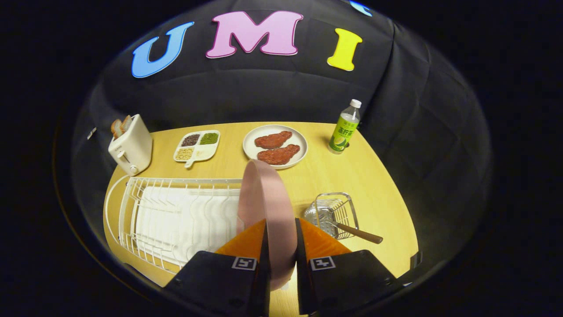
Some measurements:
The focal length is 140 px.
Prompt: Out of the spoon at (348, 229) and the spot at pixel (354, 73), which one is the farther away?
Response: the spot at pixel (354, 73)

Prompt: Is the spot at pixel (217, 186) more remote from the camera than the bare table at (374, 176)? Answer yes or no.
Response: no

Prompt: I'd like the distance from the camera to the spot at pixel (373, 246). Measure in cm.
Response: 23.9 cm

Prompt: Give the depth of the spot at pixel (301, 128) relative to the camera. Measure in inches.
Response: 20.7 in

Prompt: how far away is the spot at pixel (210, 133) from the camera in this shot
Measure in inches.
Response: 16.8 in

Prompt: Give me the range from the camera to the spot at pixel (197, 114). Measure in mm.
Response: 487 mm

